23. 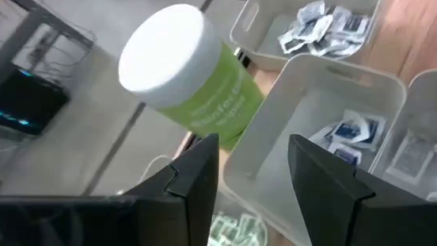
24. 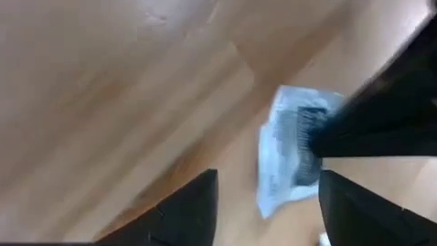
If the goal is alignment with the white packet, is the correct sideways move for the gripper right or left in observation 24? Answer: Right.
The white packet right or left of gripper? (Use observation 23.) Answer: Right.
